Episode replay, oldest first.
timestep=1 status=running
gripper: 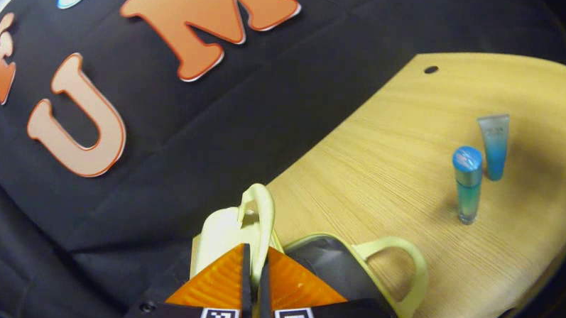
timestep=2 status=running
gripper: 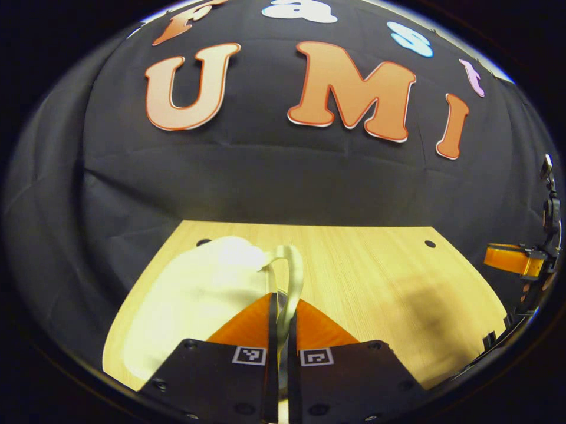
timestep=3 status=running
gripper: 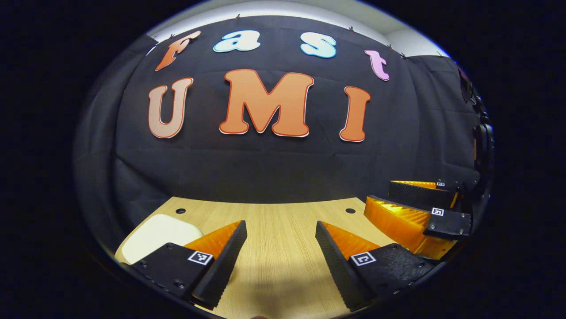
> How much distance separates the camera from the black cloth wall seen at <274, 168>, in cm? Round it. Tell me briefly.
Roughly 66 cm from the viewpoint.
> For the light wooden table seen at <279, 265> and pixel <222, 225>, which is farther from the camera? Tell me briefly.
Pixel <222, 225> sits farther back.
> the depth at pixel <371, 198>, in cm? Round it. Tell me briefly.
Estimated at 12 cm.
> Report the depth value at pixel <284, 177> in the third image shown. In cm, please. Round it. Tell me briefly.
Close to 68 cm.
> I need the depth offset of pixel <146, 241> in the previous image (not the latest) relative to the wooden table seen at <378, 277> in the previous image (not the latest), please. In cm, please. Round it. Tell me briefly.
By about 15 cm.
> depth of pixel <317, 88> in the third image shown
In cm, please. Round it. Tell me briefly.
Somewhere near 54 cm.
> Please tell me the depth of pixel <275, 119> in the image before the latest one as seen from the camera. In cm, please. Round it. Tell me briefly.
Roughly 46 cm.
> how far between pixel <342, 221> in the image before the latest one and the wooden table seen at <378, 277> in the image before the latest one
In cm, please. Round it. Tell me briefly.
The distance is about 29 cm.
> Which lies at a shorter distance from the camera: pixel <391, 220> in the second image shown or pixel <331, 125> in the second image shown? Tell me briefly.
That would be pixel <331, 125> in the second image shown.
